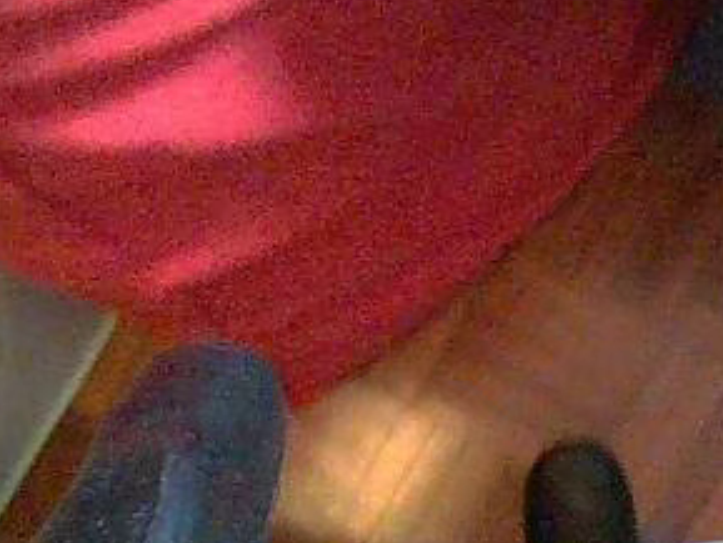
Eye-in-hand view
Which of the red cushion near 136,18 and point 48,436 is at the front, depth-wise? Closer: the red cushion near 136,18
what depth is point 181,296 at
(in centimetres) Approximately 44.2 centimetres.
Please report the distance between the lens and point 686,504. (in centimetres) Looks like 62.1 centimetres.
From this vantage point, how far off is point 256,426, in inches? It's 3.5 inches away.
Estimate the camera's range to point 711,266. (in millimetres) It's roughly 648 millimetres from the lens.
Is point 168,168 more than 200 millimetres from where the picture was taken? Yes
